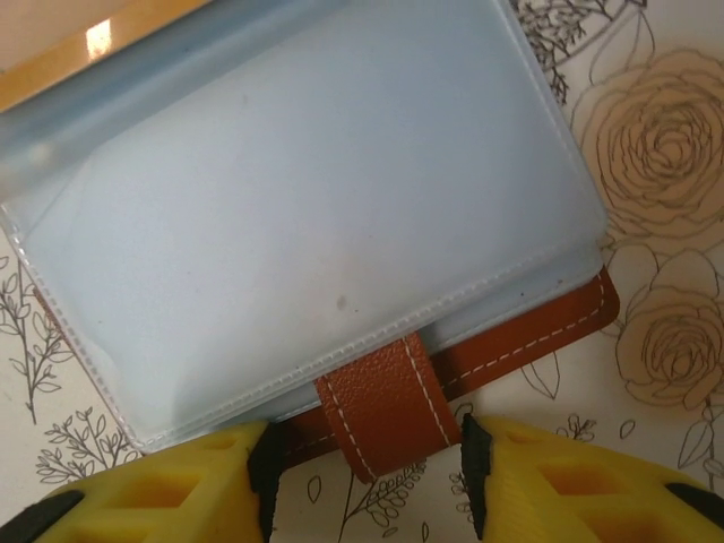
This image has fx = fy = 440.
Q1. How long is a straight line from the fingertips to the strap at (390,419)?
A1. Approx. 1.2cm.

